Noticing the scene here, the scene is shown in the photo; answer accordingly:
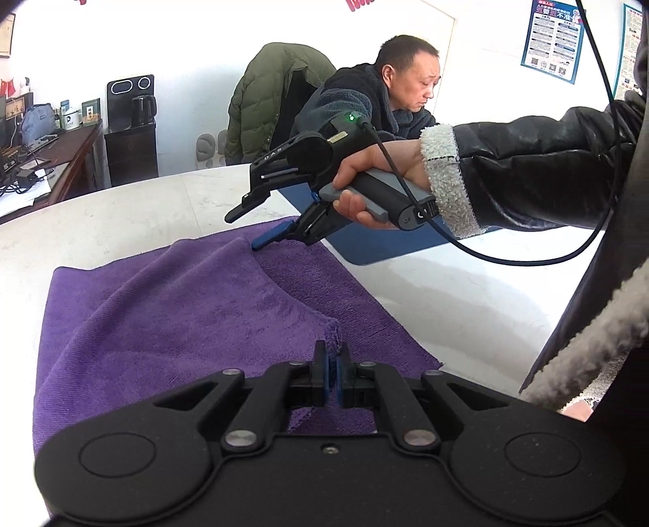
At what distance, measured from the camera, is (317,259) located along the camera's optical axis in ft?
1.31

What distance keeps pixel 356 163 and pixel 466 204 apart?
0.13m

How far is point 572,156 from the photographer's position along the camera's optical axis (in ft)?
0.71

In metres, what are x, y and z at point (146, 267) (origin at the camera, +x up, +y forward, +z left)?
(-0.001, 0.315, 0.206)

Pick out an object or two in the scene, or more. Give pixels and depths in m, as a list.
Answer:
- purple towel [182,317]: 0.285 m
- blue mat [365,244]: 0.457 m
- white marble table [121,211]: 0.443 m
- person [389,97]: 0.831 m

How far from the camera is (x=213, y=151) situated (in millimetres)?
1860

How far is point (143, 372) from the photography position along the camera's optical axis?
0.739ft

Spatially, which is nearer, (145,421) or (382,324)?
(145,421)

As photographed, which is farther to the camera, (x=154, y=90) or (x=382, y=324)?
(x=154, y=90)

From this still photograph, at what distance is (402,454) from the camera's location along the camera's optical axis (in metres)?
0.05

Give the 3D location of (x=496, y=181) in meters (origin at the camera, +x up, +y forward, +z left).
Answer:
(0.086, 0.271, -0.173)

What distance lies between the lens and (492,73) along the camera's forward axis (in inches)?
95.28

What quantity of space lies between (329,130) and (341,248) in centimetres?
16.4

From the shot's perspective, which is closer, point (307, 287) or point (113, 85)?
point (307, 287)

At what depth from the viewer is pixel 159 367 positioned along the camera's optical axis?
232 millimetres

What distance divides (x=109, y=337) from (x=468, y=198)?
0.38 meters

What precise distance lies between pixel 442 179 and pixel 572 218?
0.495 ft

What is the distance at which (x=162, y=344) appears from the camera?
255mm
